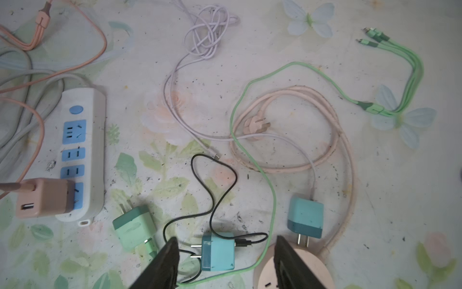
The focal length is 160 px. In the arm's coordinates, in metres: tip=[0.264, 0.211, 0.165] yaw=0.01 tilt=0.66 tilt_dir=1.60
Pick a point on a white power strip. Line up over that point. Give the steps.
White power strip: at (80, 157)
Spot straight below the gripper: (226, 209)
Gap right in the picture ≈ -0.212 m
Gap up in the picture ≈ 0.073 m
Picture right, in the arm's axes = (cos(yaw), sin(yaw)) = (cos(0.01), sin(0.01)) = (1.000, 0.010)
Picture up, in the arm's axes = (-sin(yaw), cos(yaw)) = (-0.010, 1.000)
Move = gap right × picture right + gap up × picture up = -0.212 × (1.000, 0.010) + 0.073 × (-0.010, 1.000) = (-0.213, 0.071) m
New position = tip + move = (0.264, 0.211) + (-0.213, 0.071) = (0.051, 0.282) m
Distance to move = √((-0.213)² + 0.071²) = 0.225 m
Lined up before moving (within 0.02 m)? 0.225 ≥ 0.02, so no
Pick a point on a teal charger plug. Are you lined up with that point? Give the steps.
Teal charger plug: at (305, 220)
Spot straight below the gripper: (226, 209)
Gap right in the picture ≈ 0.109 m
Gap up in the picture ≈ -0.012 m
Picture right, in the arm's axes = (cos(yaw), sin(yaw)) = (cos(0.01), sin(0.01)) = (1.000, 0.010)
Picture up, in the arm's axes = (-sin(yaw), cos(yaw)) = (-0.010, 1.000)
Move = gap right × picture right + gap up × picture up = 0.109 × (1.000, 0.010) + (-0.012) × (-0.010, 1.000) = (0.109, -0.011) m
New position = tip + move = (0.264, 0.211) + (0.109, -0.011) = (0.373, 0.200) m
Distance to move = √(0.109² + (-0.011)²) = 0.110 m
Lined up (within 0.02 m)? 0.110 ≥ 0.02, so no
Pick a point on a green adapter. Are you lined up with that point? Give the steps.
Green adapter: at (133, 226)
Spot straight below the gripper: (226, 209)
Gap right in the picture ≈ -0.126 m
Gap up in the picture ≈ -0.017 m
Picture right, in the arm's axes = (cos(yaw), sin(yaw)) = (cos(0.01), sin(0.01)) = (1.000, 0.010)
Picture up, in the arm's axes = (-sin(yaw), cos(yaw)) = (-0.010, 1.000)
Move = gap right × picture right + gap up × picture up = -0.126 × (1.000, 0.010) + (-0.017) × (-0.010, 1.000) = (-0.126, -0.018) m
New position = tip + move = (0.264, 0.211) + (-0.126, -0.018) = (0.138, 0.193) m
Distance to move = √((-0.126)² + (-0.018)²) = 0.127 m
Lined up (within 0.02 m)? 0.127 ≥ 0.02, so no
